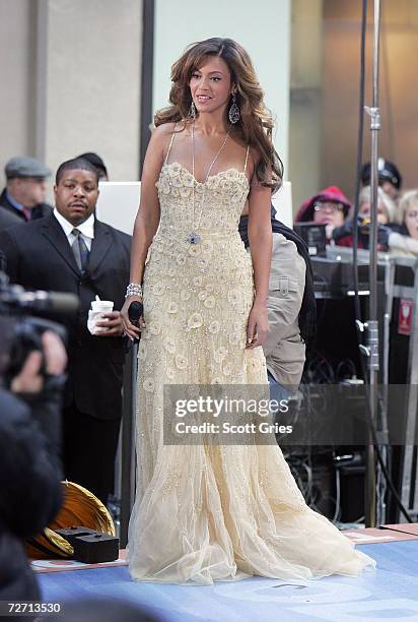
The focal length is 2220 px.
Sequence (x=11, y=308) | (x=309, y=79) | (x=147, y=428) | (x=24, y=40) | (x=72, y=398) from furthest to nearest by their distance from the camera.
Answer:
(x=309, y=79) > (x=24, y=40) > (x=72, y=398) > (x=147, y=428) > (x=11, y=308)

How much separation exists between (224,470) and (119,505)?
3.24 meters

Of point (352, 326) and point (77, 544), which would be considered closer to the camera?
point (77, 544)

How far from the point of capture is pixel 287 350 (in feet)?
30.3

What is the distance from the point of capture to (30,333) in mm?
3662

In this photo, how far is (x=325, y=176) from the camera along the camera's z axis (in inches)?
830

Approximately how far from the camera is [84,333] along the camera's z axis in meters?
9.27

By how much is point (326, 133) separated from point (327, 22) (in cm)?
103

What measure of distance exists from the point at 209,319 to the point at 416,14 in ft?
46.9

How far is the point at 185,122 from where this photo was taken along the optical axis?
7861 millimetres

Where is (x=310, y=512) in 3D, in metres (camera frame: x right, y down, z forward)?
(0.37, 0.73, 8.07)

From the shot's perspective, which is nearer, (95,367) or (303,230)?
(95,367)

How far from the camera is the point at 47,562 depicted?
8110mm

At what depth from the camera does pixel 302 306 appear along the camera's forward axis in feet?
30.8

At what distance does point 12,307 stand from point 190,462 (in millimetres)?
3965

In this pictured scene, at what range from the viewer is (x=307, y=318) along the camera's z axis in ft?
30.7

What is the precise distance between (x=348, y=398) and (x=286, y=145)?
281 inches

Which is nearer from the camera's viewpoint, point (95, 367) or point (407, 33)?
point (95, 367)

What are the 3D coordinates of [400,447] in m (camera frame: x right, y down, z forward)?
(0.97, 0.70, 11.32)

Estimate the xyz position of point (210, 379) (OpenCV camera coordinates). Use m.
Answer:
(0.01, 0.24, 7.83)

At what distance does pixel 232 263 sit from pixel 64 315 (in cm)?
145

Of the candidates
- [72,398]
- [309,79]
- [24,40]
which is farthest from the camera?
[309,79]

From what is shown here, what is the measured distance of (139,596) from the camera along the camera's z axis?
723cm
